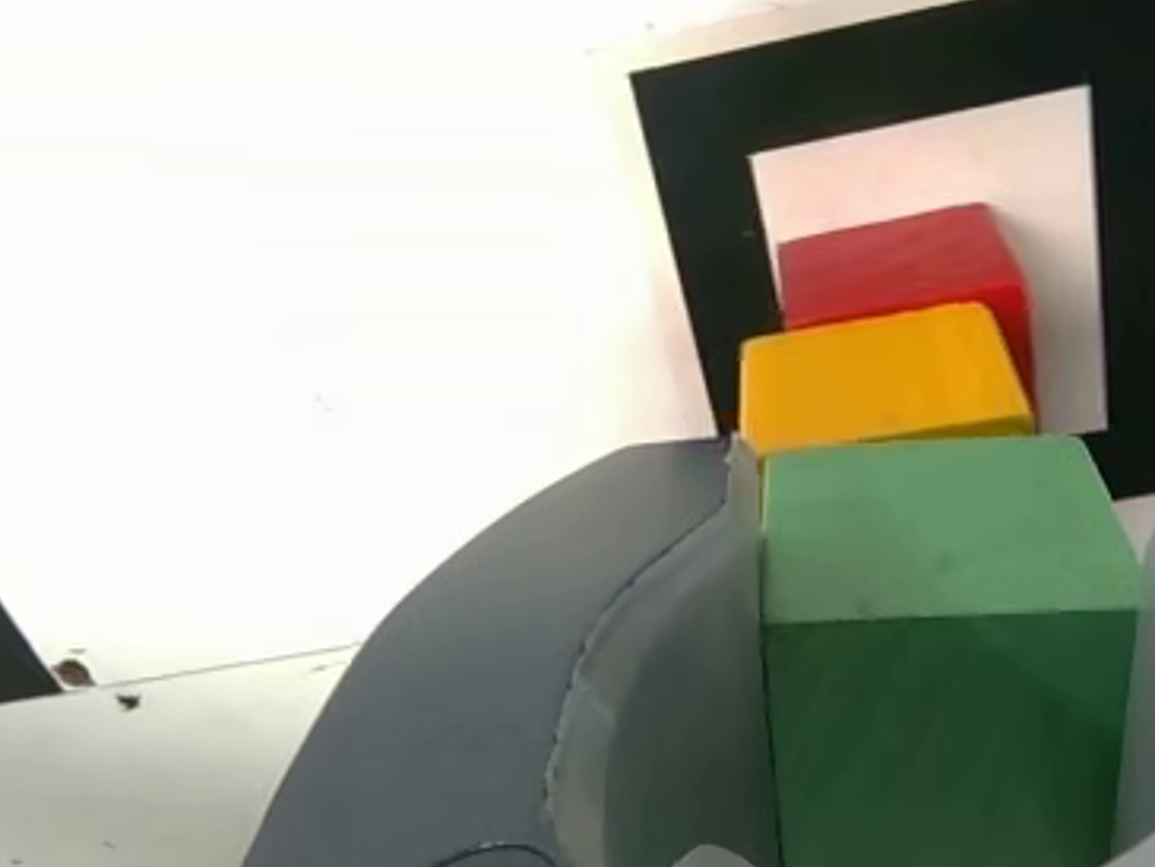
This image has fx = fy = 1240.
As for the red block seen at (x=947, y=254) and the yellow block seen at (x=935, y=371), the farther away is the red block.
